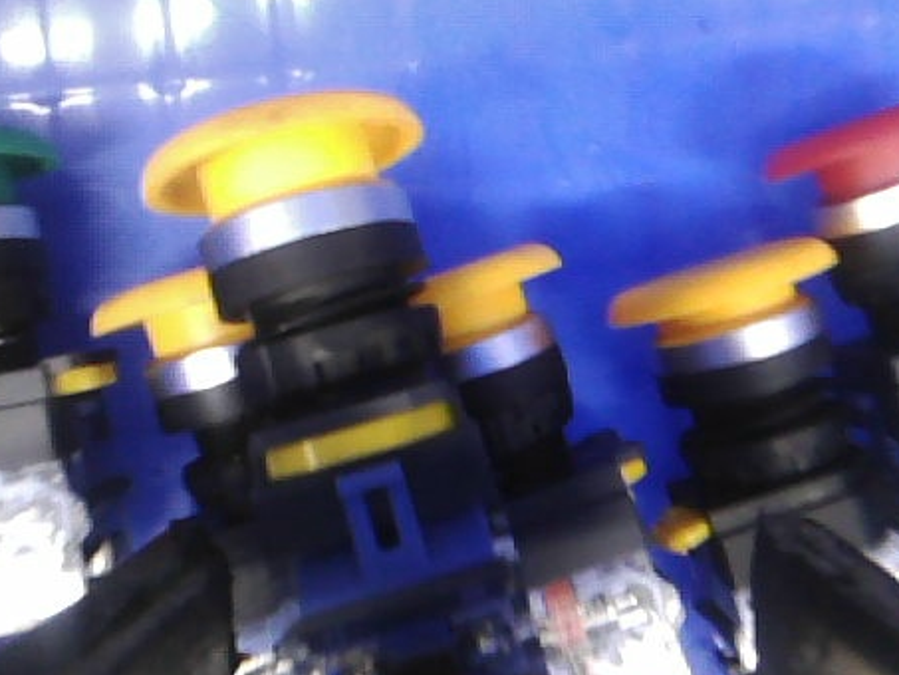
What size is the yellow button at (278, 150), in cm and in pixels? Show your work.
Real size: about 3.7 cm
Endpoints: (144, 185), (415, 115)
Apparent size = sqrt((415 - 144)^2 + (185 - 115)^2) = 280 px
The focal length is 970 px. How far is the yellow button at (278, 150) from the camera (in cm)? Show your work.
Distance from the camera = focal length * real size / apparent size = 970 * 3.7 / 280 = 12.8 cm
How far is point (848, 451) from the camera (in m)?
0.162
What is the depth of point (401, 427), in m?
0.118
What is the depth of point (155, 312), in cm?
14.7
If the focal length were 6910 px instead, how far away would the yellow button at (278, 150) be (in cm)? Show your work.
Distance from the camera = focal length * real size / apparent size = 6910 * 3.7 / 280 = 91.3 cm
